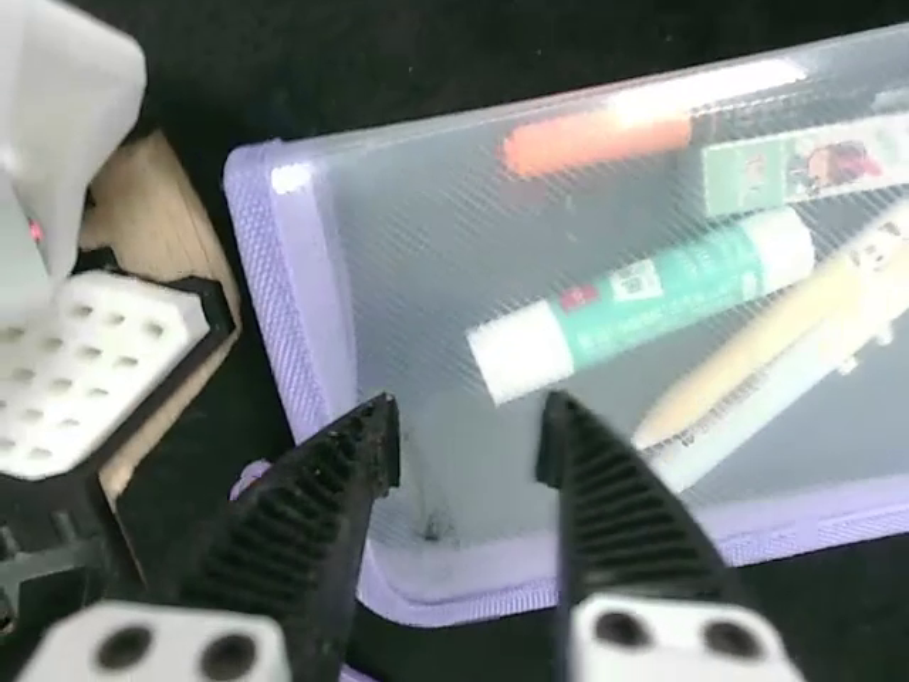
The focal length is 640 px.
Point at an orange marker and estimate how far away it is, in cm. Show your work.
Pixel: (597, 142)
Opposite edges: (502, 156), (690, 118)
Span in pixels = √((690 - 502)² + (156 - 118)²) = 192 px
Physical span ≈ 4.6 cm
Distance = focal length × physical span / span in pixels = 640 × 4.6 / 192 = 15.3 cm
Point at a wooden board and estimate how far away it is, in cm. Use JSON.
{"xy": [155, 242], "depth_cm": 16.7}
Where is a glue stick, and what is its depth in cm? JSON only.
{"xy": [638, 299], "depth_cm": 16.8}
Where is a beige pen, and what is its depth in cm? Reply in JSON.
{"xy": [767, 350], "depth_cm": 17.4}
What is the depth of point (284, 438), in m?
0.18
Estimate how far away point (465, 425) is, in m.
0.18
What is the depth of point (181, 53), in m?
0.16
